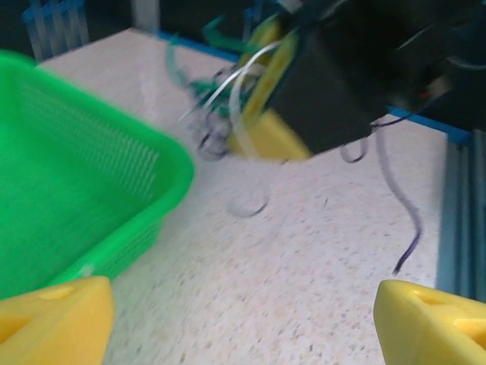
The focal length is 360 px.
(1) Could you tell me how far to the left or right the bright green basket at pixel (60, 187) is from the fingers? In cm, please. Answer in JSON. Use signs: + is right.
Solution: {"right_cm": -21.3}
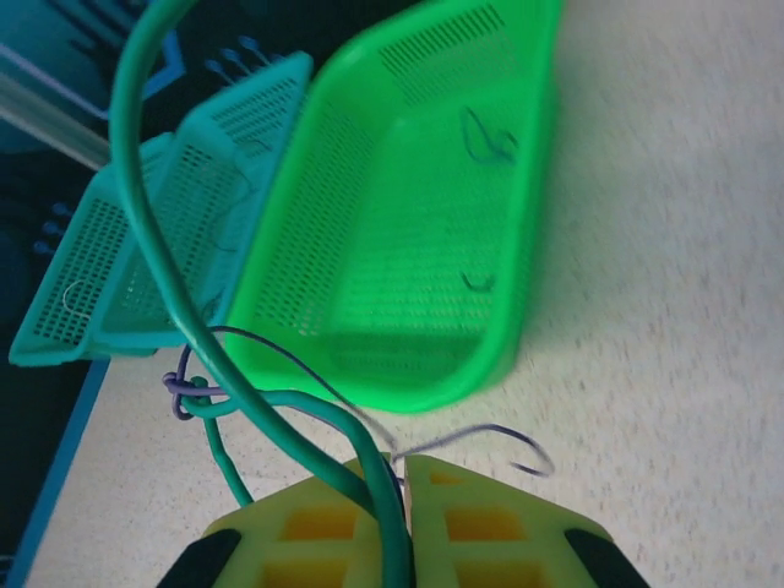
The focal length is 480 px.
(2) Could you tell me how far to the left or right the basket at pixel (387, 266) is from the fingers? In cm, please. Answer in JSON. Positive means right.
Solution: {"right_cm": -0.9}
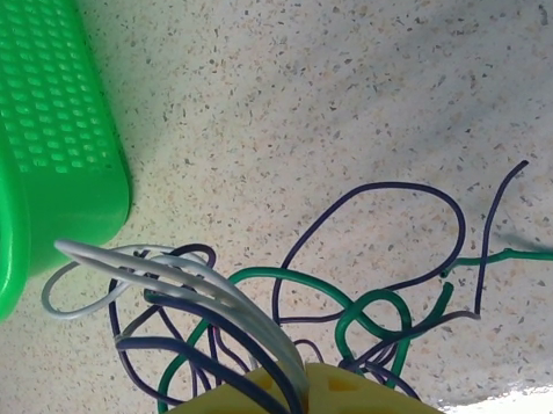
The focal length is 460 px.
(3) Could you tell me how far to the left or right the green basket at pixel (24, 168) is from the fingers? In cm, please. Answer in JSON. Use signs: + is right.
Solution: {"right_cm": -13.3}
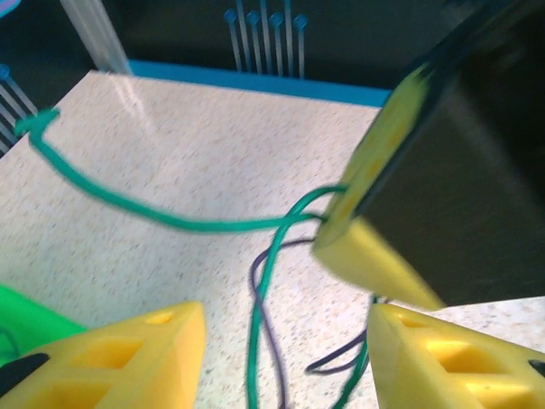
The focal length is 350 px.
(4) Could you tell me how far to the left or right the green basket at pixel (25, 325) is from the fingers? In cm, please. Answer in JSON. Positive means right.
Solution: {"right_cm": -19.3}
